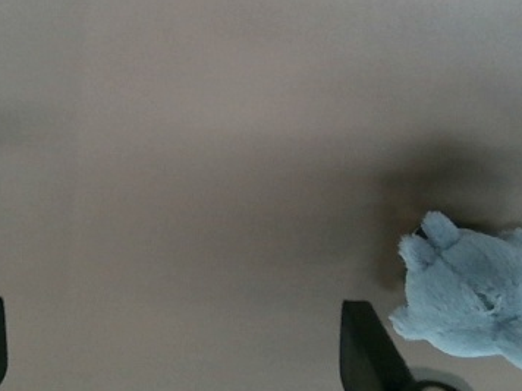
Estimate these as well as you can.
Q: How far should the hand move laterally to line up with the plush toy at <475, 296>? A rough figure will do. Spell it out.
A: Eight inches right.
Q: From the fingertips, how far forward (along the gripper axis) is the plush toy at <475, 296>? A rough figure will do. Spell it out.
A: Eight inches.
